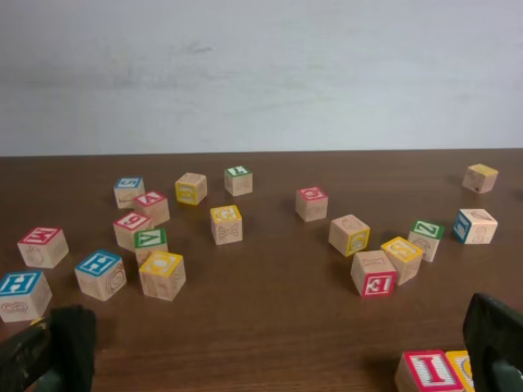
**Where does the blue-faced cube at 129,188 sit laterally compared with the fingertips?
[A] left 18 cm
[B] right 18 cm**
A

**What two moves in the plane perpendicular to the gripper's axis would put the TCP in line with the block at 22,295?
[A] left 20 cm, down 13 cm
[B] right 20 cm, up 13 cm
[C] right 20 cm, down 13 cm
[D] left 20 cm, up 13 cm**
A

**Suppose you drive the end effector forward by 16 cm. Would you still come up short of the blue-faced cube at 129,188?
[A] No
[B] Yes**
B

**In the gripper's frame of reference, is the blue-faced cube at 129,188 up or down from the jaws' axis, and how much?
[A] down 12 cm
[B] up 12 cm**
A

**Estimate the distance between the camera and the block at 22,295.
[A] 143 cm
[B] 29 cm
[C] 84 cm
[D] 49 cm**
B

